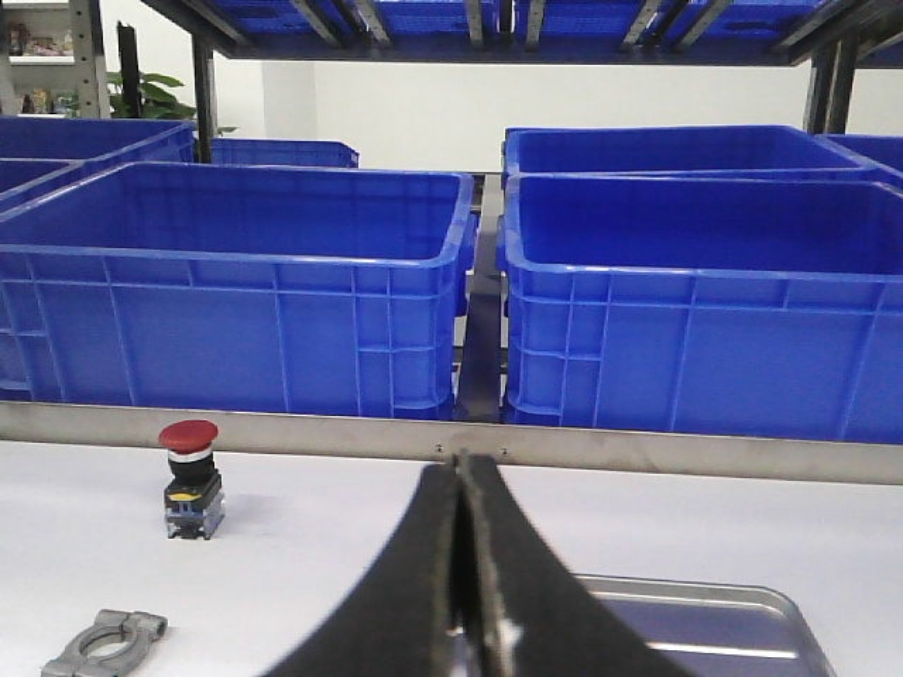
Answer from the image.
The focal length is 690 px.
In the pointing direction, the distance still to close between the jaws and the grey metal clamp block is 8.1 inches.
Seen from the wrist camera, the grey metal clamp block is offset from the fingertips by 6.9 inches left.
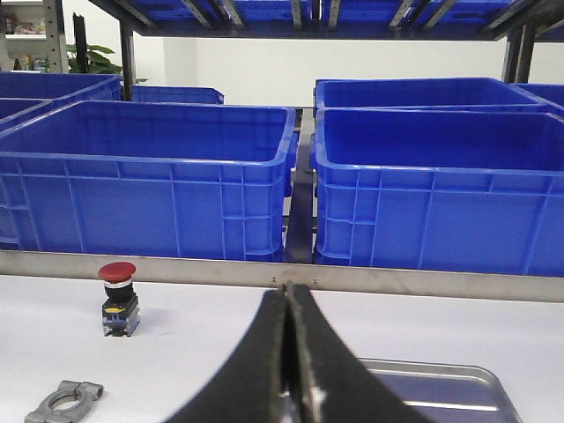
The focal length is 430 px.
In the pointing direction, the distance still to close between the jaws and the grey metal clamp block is 8.0 inches.
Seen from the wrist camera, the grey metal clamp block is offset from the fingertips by 6.9 inches left.
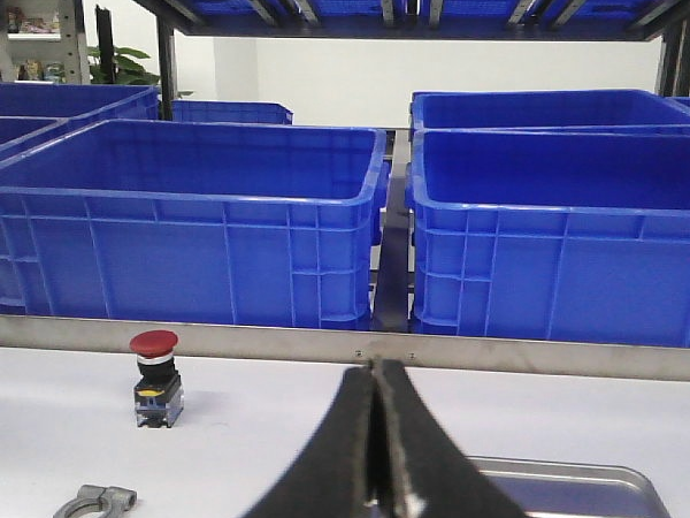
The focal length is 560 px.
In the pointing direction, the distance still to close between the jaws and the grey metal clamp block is 8.0 inches.
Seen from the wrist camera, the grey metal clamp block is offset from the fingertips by 6.9 inches left.
